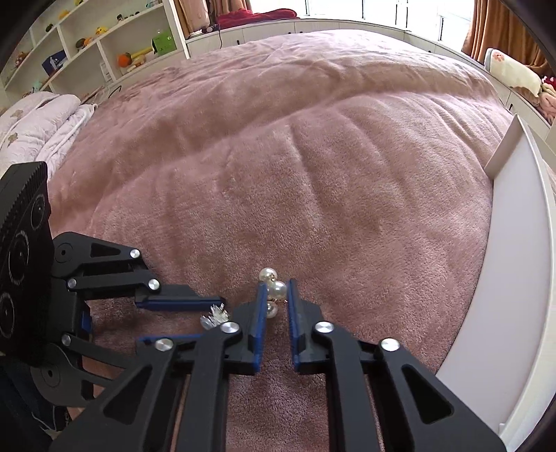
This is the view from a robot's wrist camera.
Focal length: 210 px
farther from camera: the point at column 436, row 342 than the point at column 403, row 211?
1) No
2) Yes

1

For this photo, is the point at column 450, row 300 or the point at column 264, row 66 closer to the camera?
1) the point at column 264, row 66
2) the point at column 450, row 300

2

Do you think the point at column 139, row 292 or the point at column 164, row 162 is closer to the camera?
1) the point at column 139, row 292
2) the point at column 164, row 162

1

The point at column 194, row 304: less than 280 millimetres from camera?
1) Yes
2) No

1

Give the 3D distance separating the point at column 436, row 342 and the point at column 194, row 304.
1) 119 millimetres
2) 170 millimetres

2

